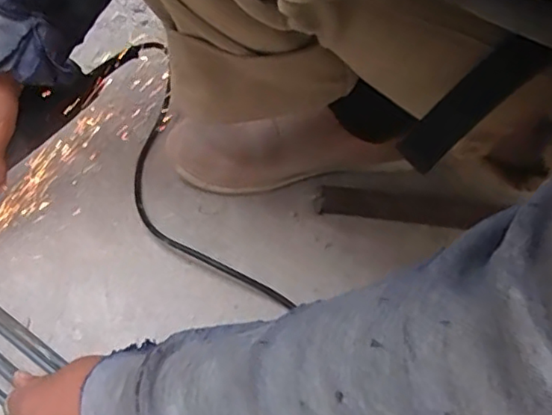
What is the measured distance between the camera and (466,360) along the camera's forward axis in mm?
193

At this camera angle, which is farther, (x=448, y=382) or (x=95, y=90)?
(x=95, y=90)

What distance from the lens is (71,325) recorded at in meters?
0.471

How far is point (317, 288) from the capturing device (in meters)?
0.528

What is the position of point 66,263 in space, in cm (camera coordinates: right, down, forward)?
(-18.8, 5.0, 50.6)

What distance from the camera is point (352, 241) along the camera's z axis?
0.565 m

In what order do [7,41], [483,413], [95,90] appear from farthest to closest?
[95,90] → [7,41] → [483,413]

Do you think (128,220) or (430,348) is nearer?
(430,348)

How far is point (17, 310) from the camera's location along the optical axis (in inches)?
18.50

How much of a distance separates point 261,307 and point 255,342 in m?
0.229

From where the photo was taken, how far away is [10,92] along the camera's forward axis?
0.434m

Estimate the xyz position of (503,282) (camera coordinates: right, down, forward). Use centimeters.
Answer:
(6.4, 2.2, 19.1)

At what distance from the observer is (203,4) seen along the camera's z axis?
33.7 cm

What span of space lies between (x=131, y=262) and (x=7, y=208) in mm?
119

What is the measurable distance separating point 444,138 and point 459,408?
20.1cm

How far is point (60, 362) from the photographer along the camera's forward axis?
17.55 inches

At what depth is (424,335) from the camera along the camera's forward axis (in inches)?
8.07

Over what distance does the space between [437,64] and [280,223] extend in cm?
25.4

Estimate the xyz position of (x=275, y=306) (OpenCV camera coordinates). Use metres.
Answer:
(-0.004, 0.082, 0.507)

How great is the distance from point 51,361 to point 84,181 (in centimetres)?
19.0

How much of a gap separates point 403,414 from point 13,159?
393mm

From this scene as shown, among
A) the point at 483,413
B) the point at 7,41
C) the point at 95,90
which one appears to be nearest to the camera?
the point at 483,413
